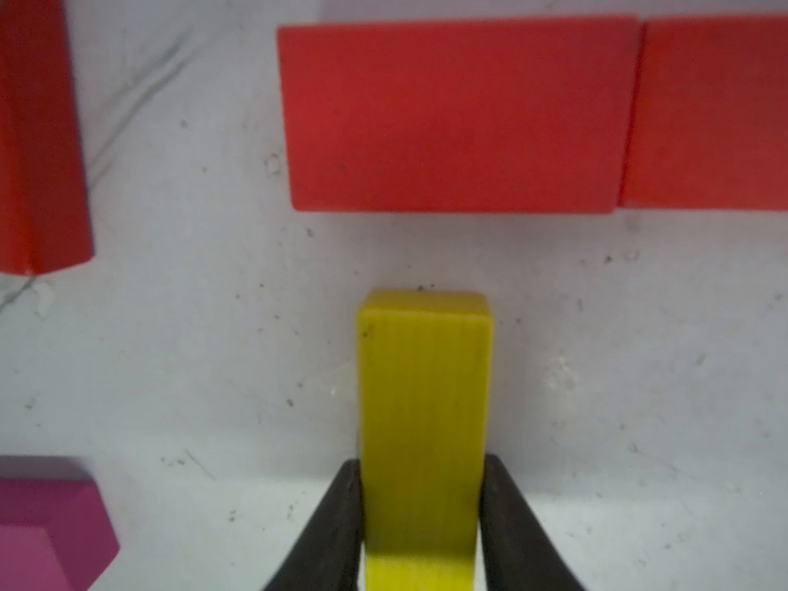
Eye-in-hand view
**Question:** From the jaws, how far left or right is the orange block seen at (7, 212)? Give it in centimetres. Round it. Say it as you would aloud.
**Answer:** nine centimetres left

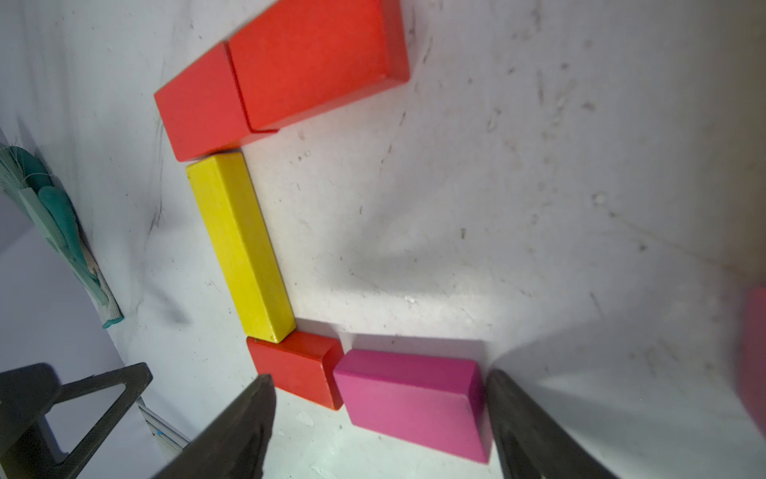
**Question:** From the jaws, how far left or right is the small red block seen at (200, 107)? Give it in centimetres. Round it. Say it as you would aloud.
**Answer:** seven centimetres left

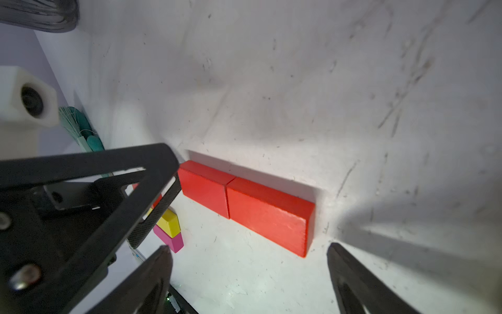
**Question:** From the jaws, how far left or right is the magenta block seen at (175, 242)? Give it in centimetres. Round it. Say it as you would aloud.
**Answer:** ten centimetres left

